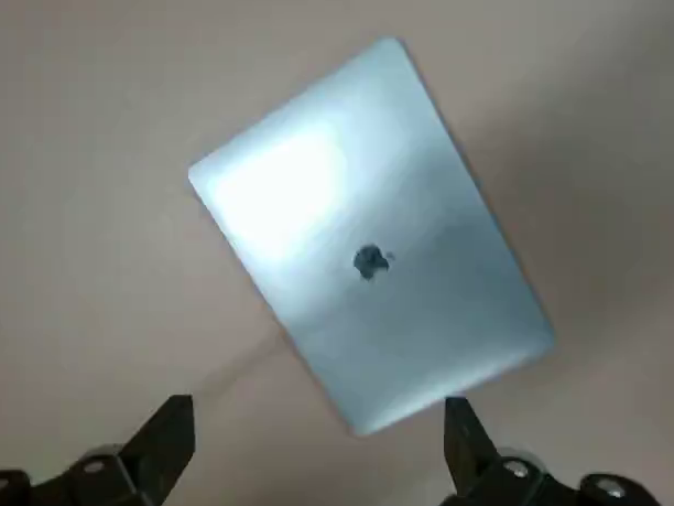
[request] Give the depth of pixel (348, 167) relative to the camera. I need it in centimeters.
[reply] 36 centimetres.
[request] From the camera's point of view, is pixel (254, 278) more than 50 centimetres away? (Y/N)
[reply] N.
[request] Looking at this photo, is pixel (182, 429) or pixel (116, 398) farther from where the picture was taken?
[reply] Pixel (116, 398).
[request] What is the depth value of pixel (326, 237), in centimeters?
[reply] 38 centimetres.
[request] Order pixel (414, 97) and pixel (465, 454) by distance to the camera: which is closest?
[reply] Pixel (465, 454).
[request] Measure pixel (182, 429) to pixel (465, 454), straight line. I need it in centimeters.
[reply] 9 centimetres.
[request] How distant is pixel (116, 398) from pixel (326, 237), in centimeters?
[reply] 27 centimetres.
